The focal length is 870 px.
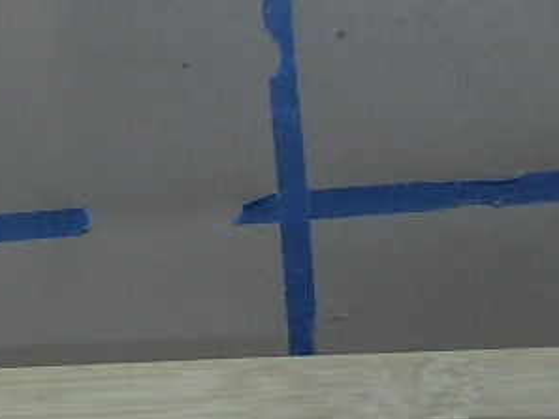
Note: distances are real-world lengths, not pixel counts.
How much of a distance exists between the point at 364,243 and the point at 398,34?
0.071m

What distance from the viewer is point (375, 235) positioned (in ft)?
0.955

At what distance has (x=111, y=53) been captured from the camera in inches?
11.96

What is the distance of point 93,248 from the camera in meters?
0.301

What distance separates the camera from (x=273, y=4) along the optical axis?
11.75 inches

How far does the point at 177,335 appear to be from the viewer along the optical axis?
29.6 centimetres

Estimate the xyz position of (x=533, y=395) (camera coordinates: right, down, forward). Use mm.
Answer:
(73, 54, 267)

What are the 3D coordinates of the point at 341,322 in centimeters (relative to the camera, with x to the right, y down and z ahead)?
(2.0, 3.7, 29.1)

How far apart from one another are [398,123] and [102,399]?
132 millimetres

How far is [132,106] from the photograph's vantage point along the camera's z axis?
302mm

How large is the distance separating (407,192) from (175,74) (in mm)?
89

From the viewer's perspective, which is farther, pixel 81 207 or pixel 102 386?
pixel 81 207

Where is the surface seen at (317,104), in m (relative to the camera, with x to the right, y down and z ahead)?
(0.013, -0.036, 0.295)

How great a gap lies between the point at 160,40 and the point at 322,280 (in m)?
0.101

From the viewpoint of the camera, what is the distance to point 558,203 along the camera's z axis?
11.25 inches

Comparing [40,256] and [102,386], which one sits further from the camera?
[40,256]

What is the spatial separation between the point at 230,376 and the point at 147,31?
123 millimetres

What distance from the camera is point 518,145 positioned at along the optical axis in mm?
288

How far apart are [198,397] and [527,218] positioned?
0.388 feet

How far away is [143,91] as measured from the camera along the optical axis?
30.2cm
